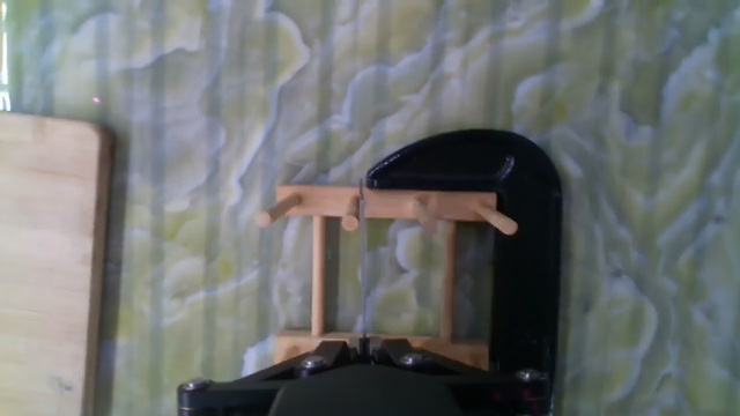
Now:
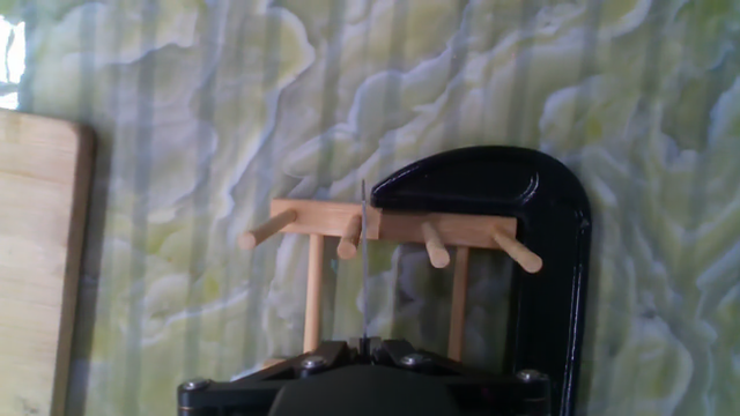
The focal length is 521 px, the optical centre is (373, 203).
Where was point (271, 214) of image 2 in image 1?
[277, 199]
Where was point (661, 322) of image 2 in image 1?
[628, 280]
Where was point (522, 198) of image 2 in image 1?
[500, 174]
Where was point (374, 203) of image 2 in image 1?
[369, 185]
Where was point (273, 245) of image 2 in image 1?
[279, 227]
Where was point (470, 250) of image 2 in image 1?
[456, 223]
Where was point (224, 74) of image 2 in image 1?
[229, 75]
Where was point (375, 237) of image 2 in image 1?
[372, 215]
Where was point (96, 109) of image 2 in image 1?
[113, 110]
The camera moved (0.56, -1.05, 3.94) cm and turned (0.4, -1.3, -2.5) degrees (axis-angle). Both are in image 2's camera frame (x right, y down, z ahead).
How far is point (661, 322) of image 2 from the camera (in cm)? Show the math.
Match in image 1: (628, 280)
Lens distortion: small
Corrected for the turn = (628, 280) rotated by (-0.4, 1.3, 2.5) degrees = (639, 296)
Shift in y = 296 − 322 = -26 px
Pixels from centre = 296 − 203 = 93 px
Depth = (focal length × move down − pixels from centre × move ahead) ÷ shift = (521 × (-1.05) − 93 × 3.94) ÷ (-26) = (-547.05 − 366.42) ÷ (-26) = -913.47 ÷ (-26) = 35.1 cm
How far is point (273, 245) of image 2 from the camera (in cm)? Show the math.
Match in image 1: (279, 227)
Lens distortion: small
Corrected for the turn = (279, 227) rotated by (-0.4, 1.3, 2.5) degrees = (290, 227)
Shift in y = 227 − 245 = -18 px
Pixels from centre = 227 − 203 = 24 px
Depth = (focal length × move down − pixels from centre × move ahead) ÷ shift = (521 × (-1.05) − 24 × 3.94) ÷ (-18) = (-547.05 − 94.56) ÷ (-18) = -641.61 ÷ (-18) = 35.6 cm
